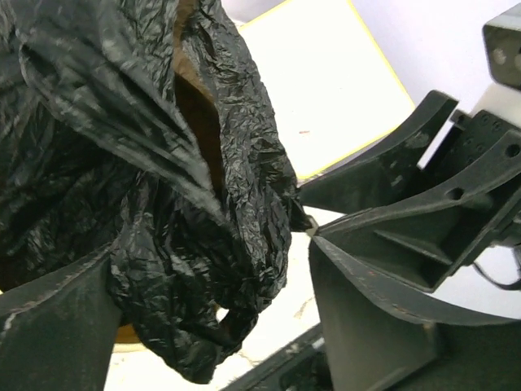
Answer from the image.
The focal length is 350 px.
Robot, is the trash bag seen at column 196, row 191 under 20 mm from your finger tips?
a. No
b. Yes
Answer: a
